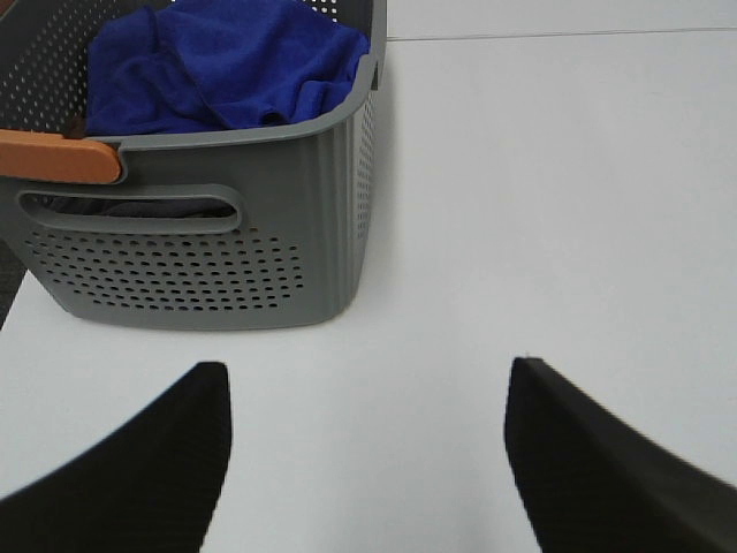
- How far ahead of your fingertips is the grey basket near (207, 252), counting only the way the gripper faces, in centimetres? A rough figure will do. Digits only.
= 22
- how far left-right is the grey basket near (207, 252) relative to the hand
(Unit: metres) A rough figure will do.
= left 0.09
